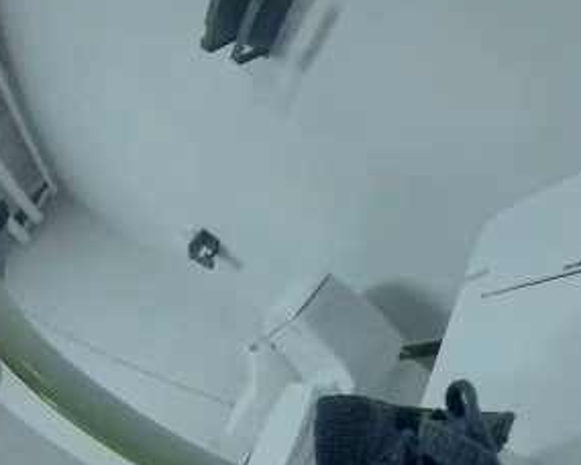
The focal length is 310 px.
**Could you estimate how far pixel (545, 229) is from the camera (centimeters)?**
30.7 cm or so.

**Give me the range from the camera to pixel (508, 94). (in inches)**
Around 16.5 in.

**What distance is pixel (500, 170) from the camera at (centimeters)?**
The depth is 49.9 cm.

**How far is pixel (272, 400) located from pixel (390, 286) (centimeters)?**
About 102.6 cm apart.

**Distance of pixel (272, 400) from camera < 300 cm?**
yes

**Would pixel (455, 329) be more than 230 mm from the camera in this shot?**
yes

